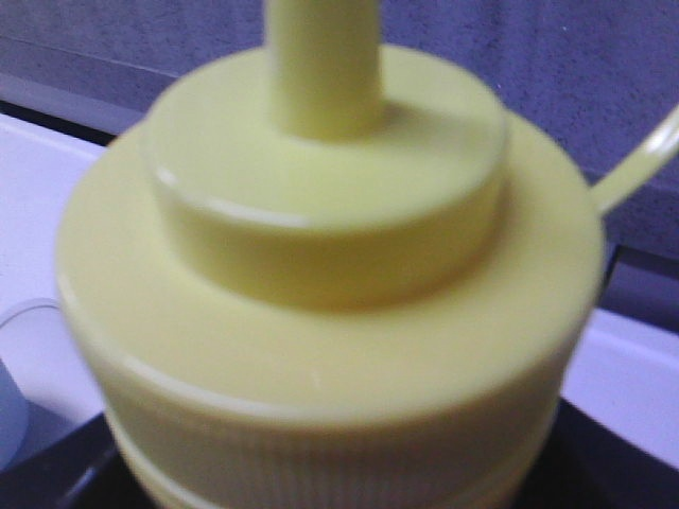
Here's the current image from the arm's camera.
Pixel [180, 287] from pixel [22, 234], distance in inches? Number only.
=> 16.4
Compute the norm of the vector from pixel [595, 151] to pixel [453, 480]. In inches, please. Number only.
=> 9.9
how far away is pixel [22, 234] from the camera in this shot
In inches, please. Number only.
=> 16.2
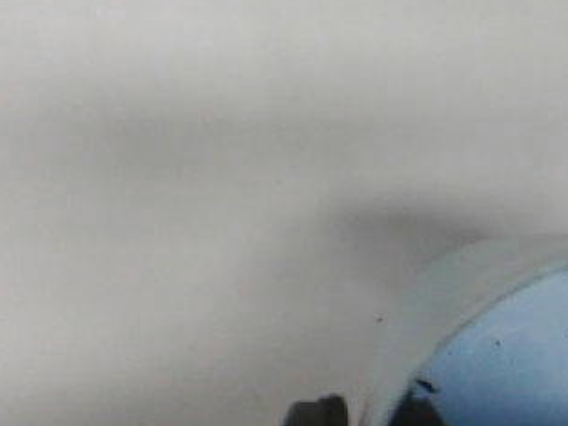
Pixel [556, 221] from pixel [485, 97], distance in inches? Number only.
=> 1.4
Compute the norm of the vector from pixel [425, 273] to pixel [534, 244]. In inches, please. Number only.
=> 1.1
how far away is pixel [223, 164] from the camera in this shot
In inches, please. Number only.
=> 8.0
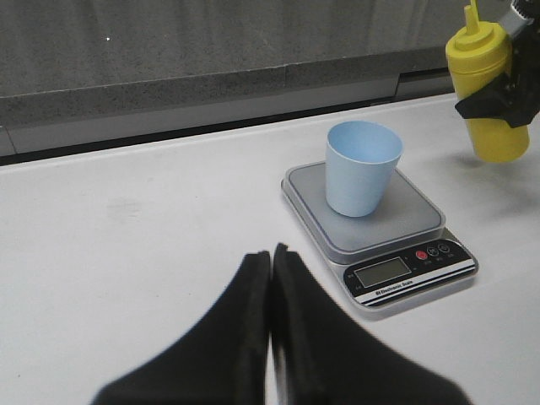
Pixel [129, 121] from pixel [440, 94], distance in inches? Number only.
=> 21.6
Compute the norm of the vector from pixel [486, 74] to pixel [303, 13]. In inches, please. Number only.
=> 17.0
how far away is pixel [129, 121] from the camera in this shot
In inches, please. Number only.
=> 22.7
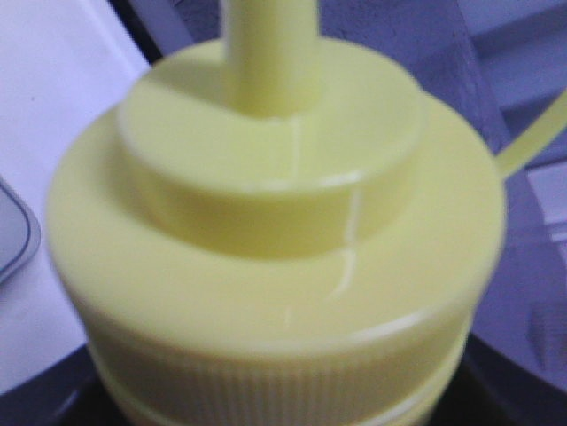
Pixel [499, 355] from pixel [489, 237], distance in inches? Number only.
=> 1.1
Compute the norm of the vector from pixel [540, 322] to pixel [283, 82]. In inches, please. Number only.
=> 34.4
how far away is pixel [451, 375] from the camera in this shot
In inches, please. Number only.
=> 3.0
